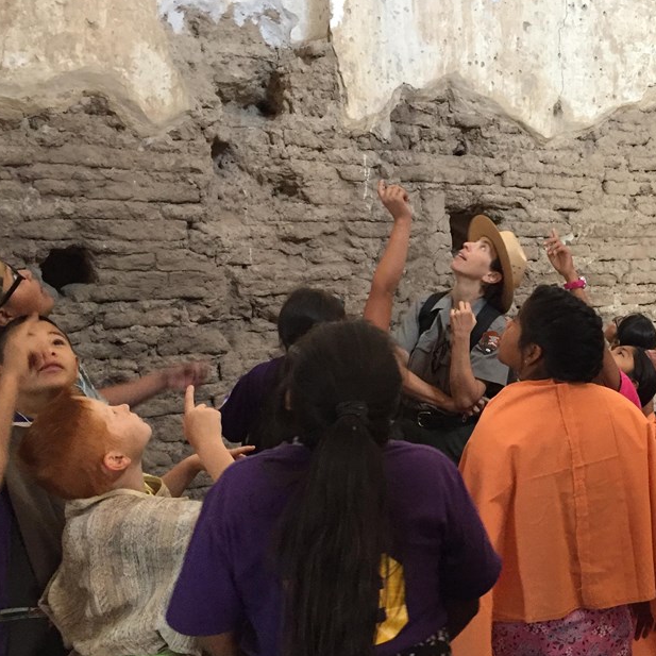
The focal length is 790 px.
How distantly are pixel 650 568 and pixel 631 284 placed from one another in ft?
9.88

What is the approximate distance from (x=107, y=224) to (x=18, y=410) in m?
1.34

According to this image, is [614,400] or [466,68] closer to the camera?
[614,400]

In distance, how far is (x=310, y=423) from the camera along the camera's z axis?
1372mm

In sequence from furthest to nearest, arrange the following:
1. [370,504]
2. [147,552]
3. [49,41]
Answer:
[49,41] → [147,552] → [370,504]

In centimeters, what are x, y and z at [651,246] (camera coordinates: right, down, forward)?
(199, -50, 483)

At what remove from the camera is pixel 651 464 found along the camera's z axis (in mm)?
2136

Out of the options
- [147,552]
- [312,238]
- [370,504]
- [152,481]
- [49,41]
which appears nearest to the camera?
[370,504]

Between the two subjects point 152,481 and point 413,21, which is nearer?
point 152,481

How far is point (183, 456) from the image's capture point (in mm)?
3407

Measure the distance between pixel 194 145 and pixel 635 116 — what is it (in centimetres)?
279

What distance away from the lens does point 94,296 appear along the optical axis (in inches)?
127

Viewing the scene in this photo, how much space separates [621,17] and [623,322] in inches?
82.7

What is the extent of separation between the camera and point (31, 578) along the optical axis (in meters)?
1.80

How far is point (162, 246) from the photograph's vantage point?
3347mm

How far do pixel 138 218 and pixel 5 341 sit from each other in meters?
1.34

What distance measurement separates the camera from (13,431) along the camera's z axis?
6.33ft

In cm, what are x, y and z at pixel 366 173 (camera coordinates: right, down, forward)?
(19, -76, 388)

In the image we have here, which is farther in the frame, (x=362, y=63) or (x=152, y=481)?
(x=362, y=63)

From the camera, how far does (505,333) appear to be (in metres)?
2.34

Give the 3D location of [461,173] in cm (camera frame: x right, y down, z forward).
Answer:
(71, -82, 415)

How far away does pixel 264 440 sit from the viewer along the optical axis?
2.22 m

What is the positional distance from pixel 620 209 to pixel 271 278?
7.59 feet
